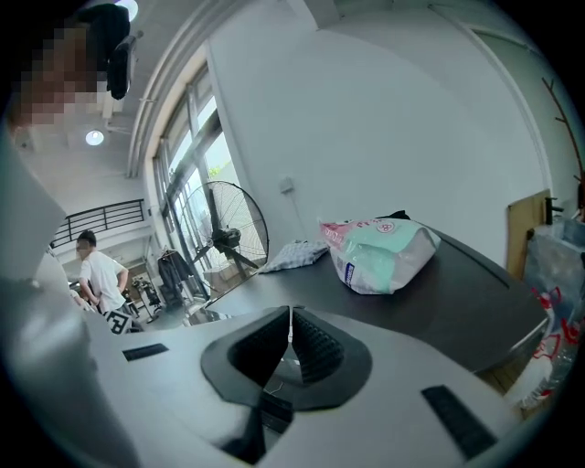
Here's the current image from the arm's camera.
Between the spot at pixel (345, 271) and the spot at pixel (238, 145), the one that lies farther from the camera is the spot at pixel (238, 145).
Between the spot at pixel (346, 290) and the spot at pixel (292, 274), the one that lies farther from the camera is the spot at pixel (292, 274).
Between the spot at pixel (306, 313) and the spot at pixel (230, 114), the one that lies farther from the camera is the spot at pixel (230, 114).
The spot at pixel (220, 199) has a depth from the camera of 0.857 metres.
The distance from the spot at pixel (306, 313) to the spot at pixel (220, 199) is 0.961 metres.
